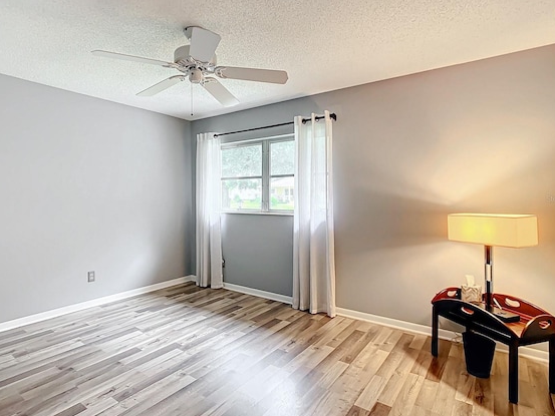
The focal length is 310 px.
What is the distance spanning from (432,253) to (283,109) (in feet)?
7.66

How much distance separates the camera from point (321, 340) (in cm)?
293

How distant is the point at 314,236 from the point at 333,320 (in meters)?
0.92

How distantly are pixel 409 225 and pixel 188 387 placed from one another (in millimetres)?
2369

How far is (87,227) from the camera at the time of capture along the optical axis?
3.62m

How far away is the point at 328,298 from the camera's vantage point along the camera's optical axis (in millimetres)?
3492

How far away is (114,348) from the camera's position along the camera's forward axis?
2.67 metres

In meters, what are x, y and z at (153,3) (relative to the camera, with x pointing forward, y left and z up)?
(1.84, 0.77, 1.26)

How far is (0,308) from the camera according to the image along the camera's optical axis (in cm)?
294

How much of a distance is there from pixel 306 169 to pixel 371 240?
1054 mm

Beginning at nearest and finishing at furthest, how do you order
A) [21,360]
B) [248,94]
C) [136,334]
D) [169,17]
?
[169,17]
[21,360]
[136,334]
[248,94]

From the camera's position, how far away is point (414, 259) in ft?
10.1

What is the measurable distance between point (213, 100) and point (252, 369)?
3.01m

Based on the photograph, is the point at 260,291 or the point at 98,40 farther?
the point at 260,291

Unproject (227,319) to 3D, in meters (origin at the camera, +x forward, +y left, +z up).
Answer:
(3.36, 0.55, -1.19)

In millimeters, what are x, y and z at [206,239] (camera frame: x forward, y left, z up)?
(4491, 1042, -447)

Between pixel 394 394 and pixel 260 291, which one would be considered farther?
pixel 260 291

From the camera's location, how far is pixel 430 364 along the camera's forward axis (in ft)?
8.26

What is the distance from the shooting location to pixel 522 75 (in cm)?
259

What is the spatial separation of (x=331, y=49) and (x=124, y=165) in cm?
295

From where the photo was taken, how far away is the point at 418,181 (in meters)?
3.05

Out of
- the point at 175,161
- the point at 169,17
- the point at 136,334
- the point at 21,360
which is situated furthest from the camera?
the point at 175,161
